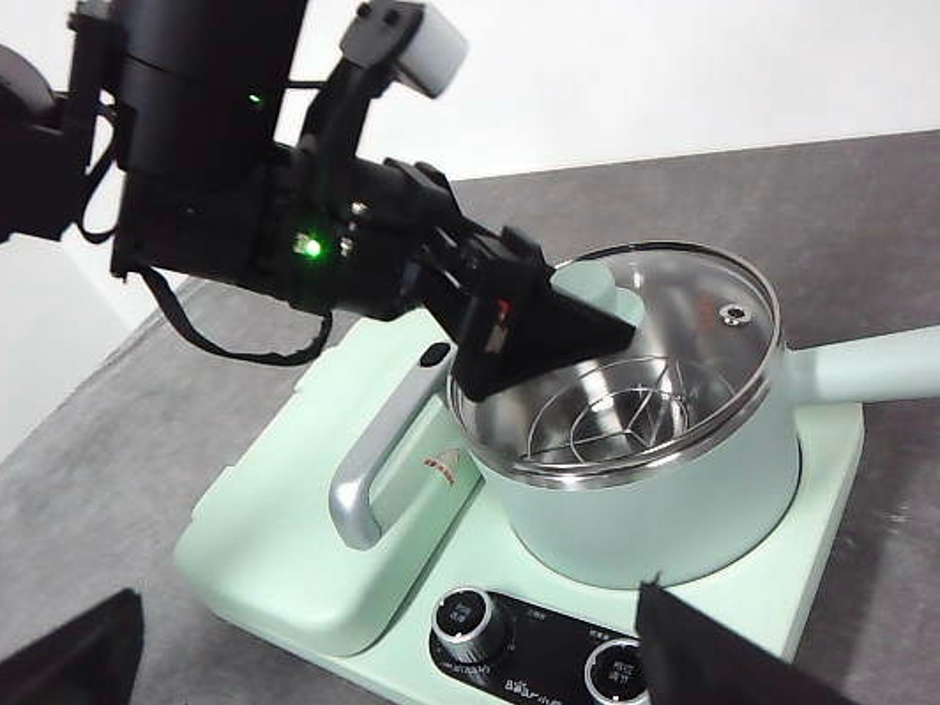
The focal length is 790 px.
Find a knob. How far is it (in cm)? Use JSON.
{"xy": [470, 628], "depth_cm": 39.1}
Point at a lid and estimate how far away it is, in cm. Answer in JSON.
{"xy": [612, 419], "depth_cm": 38.4}
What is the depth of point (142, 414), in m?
0.846
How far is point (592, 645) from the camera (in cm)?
37.5
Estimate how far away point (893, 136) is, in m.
0.629
